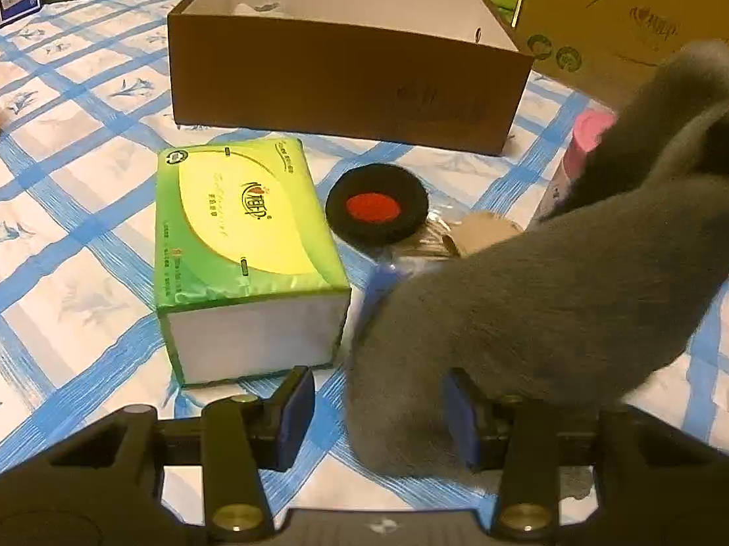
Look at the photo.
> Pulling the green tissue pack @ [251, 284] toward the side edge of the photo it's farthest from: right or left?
right
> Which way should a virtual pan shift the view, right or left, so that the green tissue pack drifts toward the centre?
left
